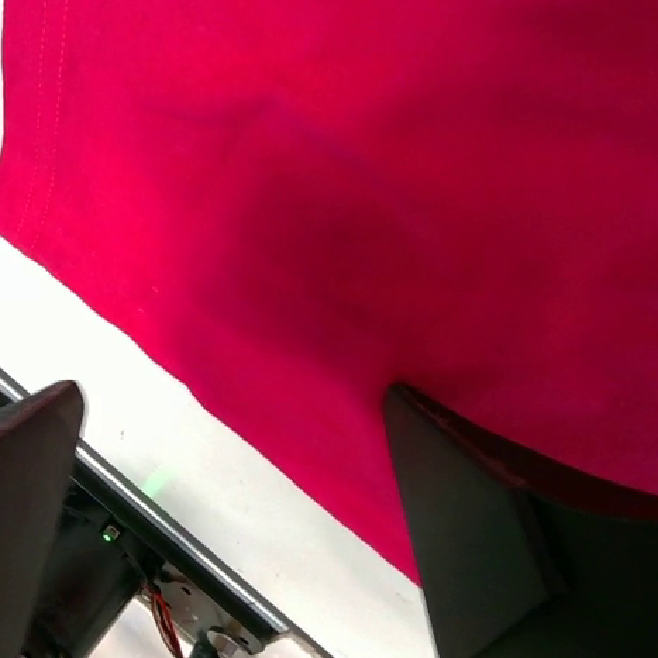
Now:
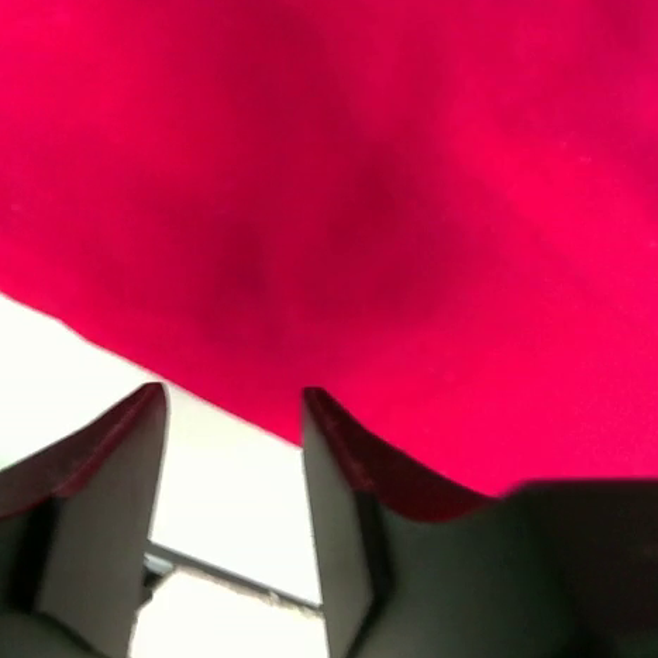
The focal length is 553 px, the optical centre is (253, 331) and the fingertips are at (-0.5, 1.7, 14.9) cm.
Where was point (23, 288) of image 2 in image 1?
[161, 353]
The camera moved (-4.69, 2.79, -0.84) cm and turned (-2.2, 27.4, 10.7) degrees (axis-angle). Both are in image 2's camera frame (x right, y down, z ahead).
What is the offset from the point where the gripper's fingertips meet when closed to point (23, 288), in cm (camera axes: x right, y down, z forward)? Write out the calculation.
Same point in image 1: (161, 353)
Lens distortion: small
Without the rotation = (161, 353) rotated by (2.2, -27.4, -10.7) degrees = (-153, 383)
Disparity in x = -153 - 23 = -176 px
Pixels from centre = -153 - 253 = -406 px
Depth = (focal length × move right - pixels from centre × move ahead) / disparity = (553 × (-4.69) - (-406) × (-0.84)) / (-176) = (-2593.57 - 341.04) / (-176) = -2934.61 / (-176) = 16.7 cm
Right of the camera = (x - centre x) × depth / focal length = (23 - 253) × 16.7 / 553 = -6.9 cm
Down from the camera = (y - centre y) × depth / focal length = (288 - 331) × 16.7 / 553 = -1.3 cm
From the fingertips = (right, down, depth) - fingertips = (-6.9, -1.3, 16.7) - (-0.5, 1.7, 14.9) = (-6.4, -3.0, 1.8) cm
Between the fingers? no
